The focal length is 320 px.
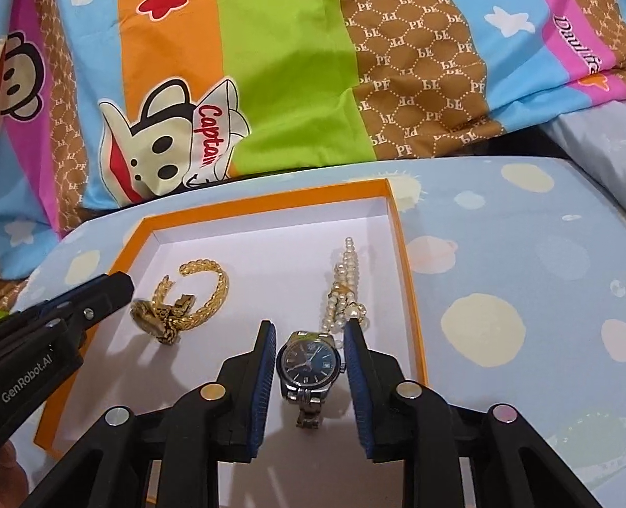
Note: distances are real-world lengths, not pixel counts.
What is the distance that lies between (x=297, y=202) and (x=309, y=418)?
151 mm

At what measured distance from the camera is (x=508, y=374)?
0.128m

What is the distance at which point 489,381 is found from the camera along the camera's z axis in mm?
128

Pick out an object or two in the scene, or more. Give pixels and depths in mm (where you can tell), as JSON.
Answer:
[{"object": "orange-rimmed box", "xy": [403, 267]}, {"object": "striped cartoon blanket", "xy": [287, 35], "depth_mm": 290}, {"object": "spotted blue table", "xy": [540, 298], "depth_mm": 152}, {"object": "pearl strand", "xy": [345, 290]}, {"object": "gold bracelet", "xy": [222, 284]}, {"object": "silver watch", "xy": [309, 362], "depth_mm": 111}]

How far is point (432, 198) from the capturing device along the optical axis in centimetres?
23.9

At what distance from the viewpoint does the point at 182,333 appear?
0.625 feet

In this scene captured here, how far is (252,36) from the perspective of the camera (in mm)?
296

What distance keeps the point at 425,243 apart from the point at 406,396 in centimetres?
15.2

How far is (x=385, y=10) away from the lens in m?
0.285

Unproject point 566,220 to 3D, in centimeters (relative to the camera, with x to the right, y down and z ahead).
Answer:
(19.4, -2.5, 18.7)

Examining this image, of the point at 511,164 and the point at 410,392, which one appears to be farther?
the point at 511,164

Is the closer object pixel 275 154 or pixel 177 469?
pixel 177 469

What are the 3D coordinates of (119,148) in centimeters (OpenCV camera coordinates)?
(-24.3, -13.3, 33.3)

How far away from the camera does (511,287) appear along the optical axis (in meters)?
0.163

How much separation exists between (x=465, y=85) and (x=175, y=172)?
1.120 feet

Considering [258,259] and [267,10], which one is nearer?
[258,259]

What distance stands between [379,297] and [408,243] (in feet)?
0.166

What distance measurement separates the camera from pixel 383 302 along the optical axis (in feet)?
0.581
